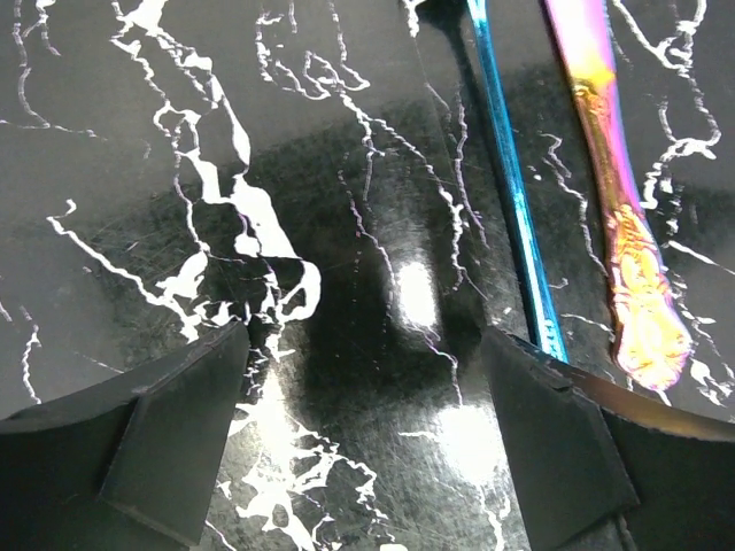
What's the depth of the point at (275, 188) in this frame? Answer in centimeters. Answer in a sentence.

From the lens, the point at (275, 188) is about 14.7 centimeters away.

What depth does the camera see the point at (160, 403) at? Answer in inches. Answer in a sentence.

Along the camera's viewing axis, the point at (160, 403) is 3.6 inches out.

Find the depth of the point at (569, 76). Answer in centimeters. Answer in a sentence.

From the lens, the point at (569, 76) is about 14.5 centimeters away.

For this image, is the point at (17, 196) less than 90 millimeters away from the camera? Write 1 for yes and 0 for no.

0

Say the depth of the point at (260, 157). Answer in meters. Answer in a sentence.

The point at (260, 157) lies at roughly 0.145 meters from the camera.

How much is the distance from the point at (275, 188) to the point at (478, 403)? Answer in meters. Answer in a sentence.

The direct distance between the point at (275, 188) and the point at (478, 403) works out to 0.103 meters.

